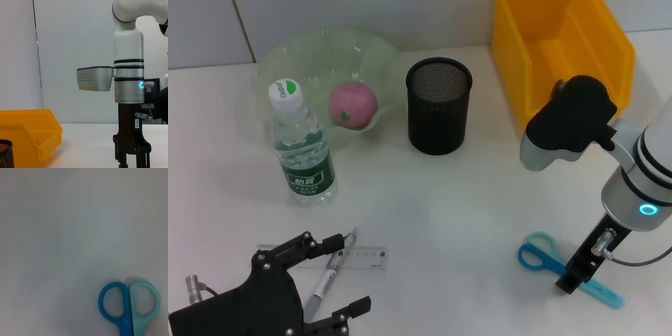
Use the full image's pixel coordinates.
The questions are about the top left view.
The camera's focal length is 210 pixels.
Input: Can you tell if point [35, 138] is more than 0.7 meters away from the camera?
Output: Nope
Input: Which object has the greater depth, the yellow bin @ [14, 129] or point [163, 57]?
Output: point [163, 57]
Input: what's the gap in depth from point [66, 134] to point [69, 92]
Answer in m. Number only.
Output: 0.15
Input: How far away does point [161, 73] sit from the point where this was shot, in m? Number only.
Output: 2.71
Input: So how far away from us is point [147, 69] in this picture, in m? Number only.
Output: 2.76
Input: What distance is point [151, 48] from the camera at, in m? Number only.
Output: 2.71
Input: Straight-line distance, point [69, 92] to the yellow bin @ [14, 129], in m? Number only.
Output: 0.42
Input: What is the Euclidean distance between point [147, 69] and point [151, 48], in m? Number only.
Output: 0.27
